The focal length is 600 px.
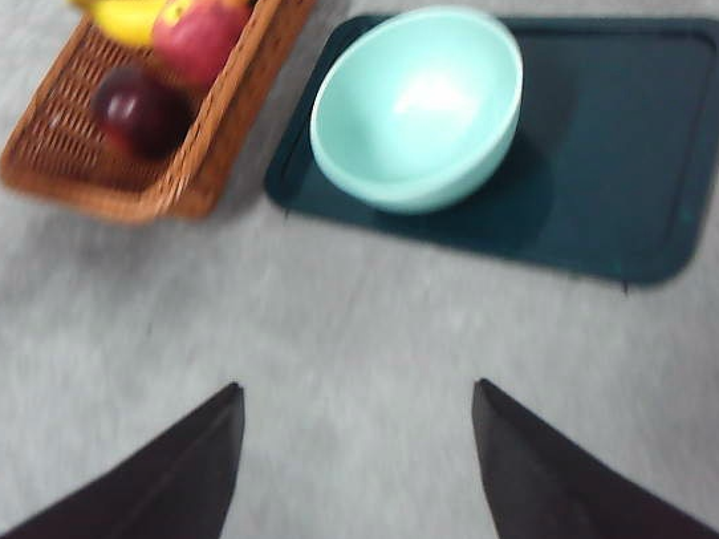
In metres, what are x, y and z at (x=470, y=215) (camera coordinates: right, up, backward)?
(0.064, 0.031, -0.347)

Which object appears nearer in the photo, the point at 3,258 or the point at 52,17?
the point at 3,258

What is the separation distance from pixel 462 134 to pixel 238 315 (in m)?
0.183

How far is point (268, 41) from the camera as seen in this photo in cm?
43.6

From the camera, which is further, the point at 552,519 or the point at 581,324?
the point at 581,324

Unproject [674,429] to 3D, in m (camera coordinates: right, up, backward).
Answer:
(0.140, -0.071, -0.270)

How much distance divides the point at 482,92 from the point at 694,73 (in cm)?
11.4

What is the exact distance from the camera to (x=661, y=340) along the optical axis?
0.940ft

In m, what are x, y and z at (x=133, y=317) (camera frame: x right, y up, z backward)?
(-0.160, -0.034, -0.424)

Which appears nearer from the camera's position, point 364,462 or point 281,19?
point 364,462

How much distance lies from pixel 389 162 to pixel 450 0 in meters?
0.143

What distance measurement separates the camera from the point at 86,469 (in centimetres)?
38.7

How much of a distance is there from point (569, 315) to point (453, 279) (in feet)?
0.216

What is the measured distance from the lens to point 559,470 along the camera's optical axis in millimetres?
85

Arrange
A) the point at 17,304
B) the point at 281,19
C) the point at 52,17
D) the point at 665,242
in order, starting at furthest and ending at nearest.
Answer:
the point at 52,17, the point at 17,304, the point at 281,19, the point at 665,242

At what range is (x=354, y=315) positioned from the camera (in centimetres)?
35.6

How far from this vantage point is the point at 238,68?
1.290 feet

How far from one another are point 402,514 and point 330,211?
186 mm

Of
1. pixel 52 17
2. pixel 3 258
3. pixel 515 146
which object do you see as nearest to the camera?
pixel 515 146

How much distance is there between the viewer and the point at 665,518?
74mm

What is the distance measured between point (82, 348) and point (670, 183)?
0.391 m

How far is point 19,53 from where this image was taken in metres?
0.639

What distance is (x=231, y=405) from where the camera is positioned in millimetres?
111
